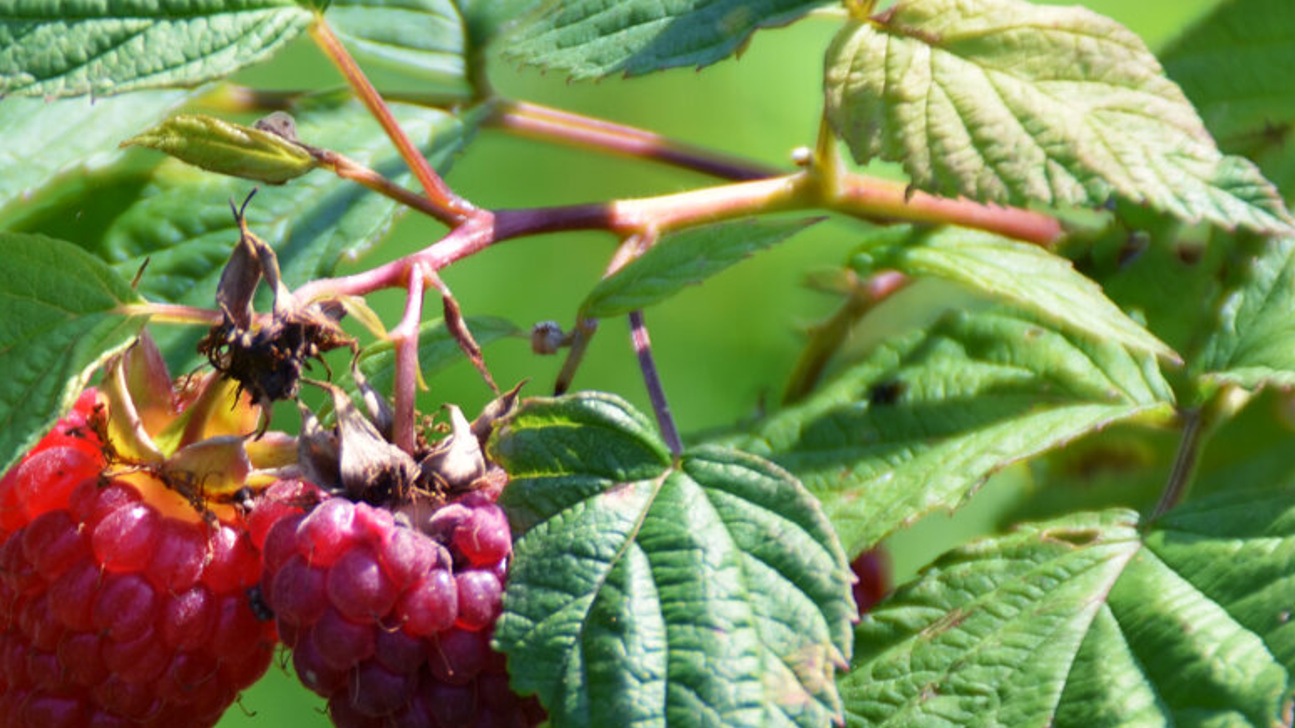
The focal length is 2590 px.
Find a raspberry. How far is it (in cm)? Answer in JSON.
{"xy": [104, 625], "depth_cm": 14.5}
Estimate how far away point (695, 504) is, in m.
0.139
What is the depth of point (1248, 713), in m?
0.138
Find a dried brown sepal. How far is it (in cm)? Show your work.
Pixel: (271, 330)
Edge pixels: (238, 215), (291, 397)
Apparent span = √((291 − 238)² + (397 − 215)²) = 190 px
Real span ≈ 1.0 cm
Depth = focal length × real span ÷ apparent span = 2590 × 1.0 ÷ 190 = 13.6 cm
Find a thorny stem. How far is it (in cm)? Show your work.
Pixel: (695, 213)
Edge pixels: (298, 292), (1053, 218)
Apparent span = √((1053 − 298)² + (292 − 218)²) = 759 px
Real span ≈ 4.6 cm
Depth = focal length × real span ÷ apparent span = 2590 × 4.6 ÷ 759 = 15.7 cm
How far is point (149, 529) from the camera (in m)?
0.145
